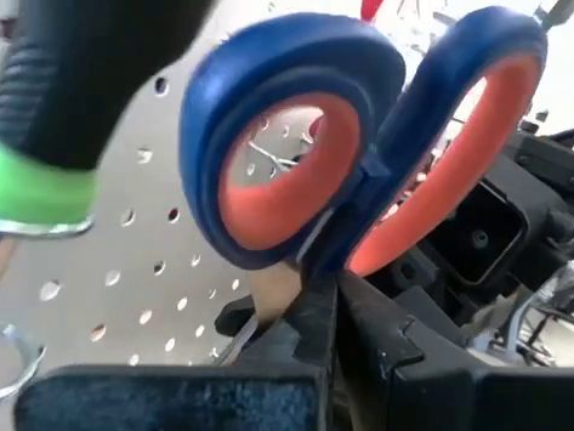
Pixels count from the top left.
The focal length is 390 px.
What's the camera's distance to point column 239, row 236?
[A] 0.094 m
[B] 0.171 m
A
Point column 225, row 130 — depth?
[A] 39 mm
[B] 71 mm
B
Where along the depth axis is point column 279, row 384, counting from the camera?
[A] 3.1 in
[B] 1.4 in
B
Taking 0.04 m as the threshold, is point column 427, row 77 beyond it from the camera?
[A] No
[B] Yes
B
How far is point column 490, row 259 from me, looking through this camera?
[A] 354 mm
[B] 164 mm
B
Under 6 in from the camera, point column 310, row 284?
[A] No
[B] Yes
B
